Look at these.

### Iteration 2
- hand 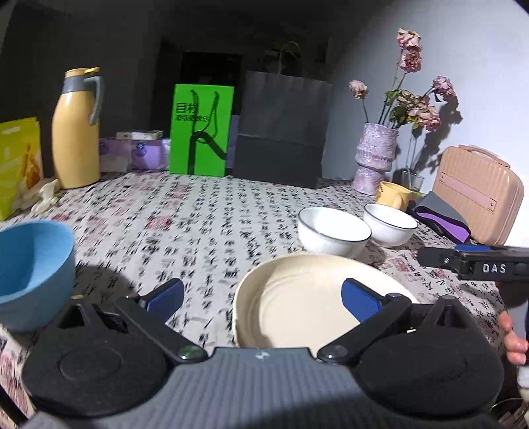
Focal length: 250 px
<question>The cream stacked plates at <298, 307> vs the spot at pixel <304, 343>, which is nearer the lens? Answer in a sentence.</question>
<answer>The spot at pixel <304, 343> is nearer the lens.</answer>
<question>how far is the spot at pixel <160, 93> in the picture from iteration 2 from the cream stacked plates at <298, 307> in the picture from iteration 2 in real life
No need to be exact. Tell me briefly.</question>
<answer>Somewhere around 4.13 m.</answer>
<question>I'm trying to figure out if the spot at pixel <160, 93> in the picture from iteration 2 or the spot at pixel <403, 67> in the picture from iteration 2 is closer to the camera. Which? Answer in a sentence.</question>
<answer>It's the spot at pixel <403, 67> in the picture from iteration 2.</answer>

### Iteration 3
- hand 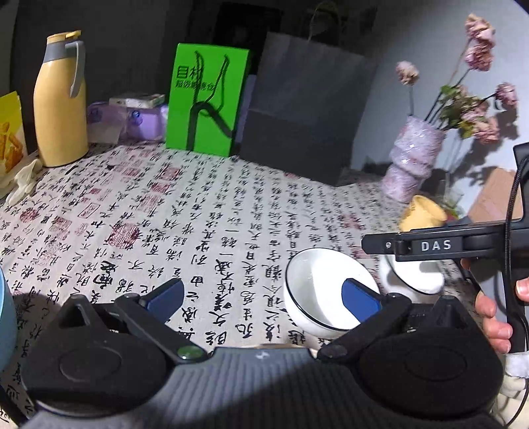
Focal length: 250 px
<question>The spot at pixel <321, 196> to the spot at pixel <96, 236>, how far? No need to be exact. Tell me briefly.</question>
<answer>approx 0.46 m</answer>
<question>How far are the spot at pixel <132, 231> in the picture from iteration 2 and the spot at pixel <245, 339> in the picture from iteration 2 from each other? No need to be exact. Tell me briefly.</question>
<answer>Best guess: 0.29 m.</answer>
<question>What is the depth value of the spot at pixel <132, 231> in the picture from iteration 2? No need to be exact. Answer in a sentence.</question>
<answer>It's about 0.37 m away.</answer>
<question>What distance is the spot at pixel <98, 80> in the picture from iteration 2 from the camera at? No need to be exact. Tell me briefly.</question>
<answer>0.43 m or so.</answer>
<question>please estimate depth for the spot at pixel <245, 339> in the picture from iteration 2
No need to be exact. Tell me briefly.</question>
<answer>About 0.18 m from the camera.</answer>
